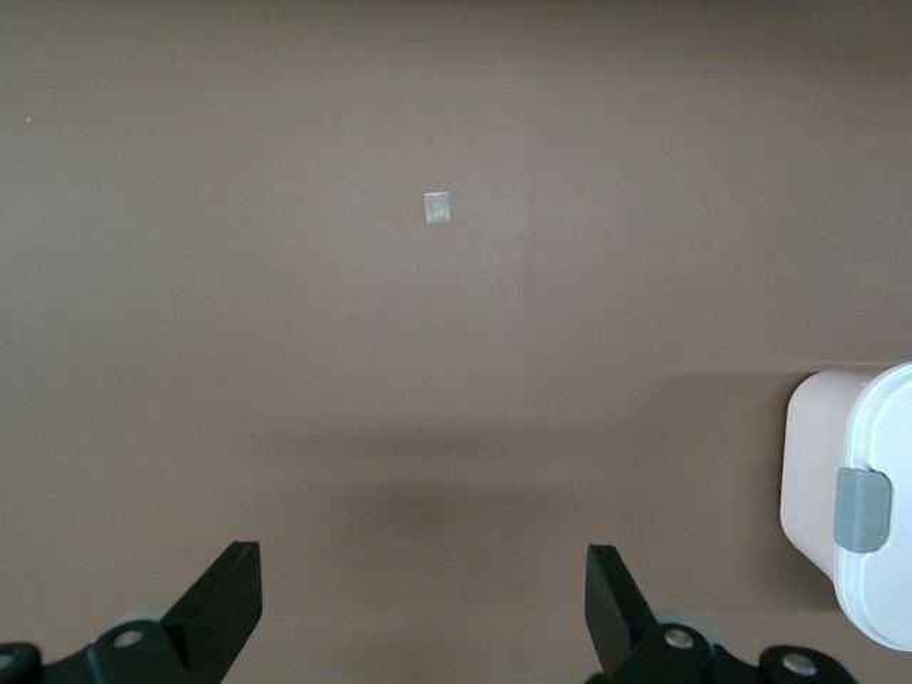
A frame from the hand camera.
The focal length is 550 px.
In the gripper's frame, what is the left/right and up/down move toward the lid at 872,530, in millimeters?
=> right 334 mm, then down 104 mm
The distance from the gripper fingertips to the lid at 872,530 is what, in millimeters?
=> 435 mm
